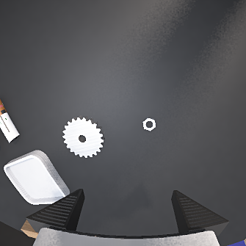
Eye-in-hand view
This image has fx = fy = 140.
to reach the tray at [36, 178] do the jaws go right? No
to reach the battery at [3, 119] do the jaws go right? No
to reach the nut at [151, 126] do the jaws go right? Yes
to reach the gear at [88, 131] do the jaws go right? No
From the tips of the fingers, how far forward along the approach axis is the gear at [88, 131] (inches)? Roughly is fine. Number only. 2
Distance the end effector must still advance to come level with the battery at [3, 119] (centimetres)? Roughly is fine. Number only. 6
